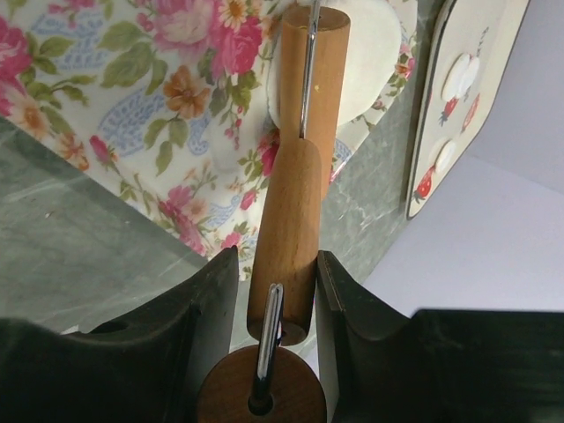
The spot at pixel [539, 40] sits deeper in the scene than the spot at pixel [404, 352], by 49.7 cm.
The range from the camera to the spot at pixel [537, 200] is 69.9 cm.
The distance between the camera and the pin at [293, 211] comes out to 14.0 cm.
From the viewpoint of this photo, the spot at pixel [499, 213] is 69.8 cm away.
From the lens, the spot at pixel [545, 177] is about 69.5 cm away.
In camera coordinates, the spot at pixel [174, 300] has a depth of 9.3 cm.
